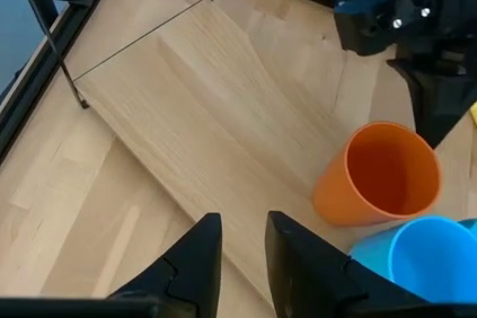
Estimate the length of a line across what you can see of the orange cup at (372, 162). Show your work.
Real size ≈ 8.1 cm
Edges: (366, 124), (382, 222)
Size in the image = sqrt((382 - 366)^2 + (222 - 124)^2) = 99 px
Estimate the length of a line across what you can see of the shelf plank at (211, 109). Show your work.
Real size ≈ 28.7 cm
Edges: (146, 36), (318, 229)
Size in the image = sqrt((318 - 146)^2 + (229 - 36)^2) = 259 px
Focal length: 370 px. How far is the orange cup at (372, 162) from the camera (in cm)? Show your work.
Distance = focal length * real size / size in the image = 370 * 8.1 / 99 = 30.3 cm
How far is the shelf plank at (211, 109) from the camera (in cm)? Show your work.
Distance = focal length * real size / size in the image = 370 * 28.7 / 259 = 41.0 cm
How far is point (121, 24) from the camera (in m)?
0.473
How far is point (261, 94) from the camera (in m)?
0.415
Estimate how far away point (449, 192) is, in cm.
44.2
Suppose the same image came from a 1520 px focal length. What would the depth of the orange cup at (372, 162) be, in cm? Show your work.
Distance = focal length * real size / size in the image = 1520 * 8.1 / 99 = 124.4 cm
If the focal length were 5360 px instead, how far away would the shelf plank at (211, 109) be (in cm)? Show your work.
Distance = focal length * real size / size in the image = 5360 * 28.7 / 259 = 593.9 cm
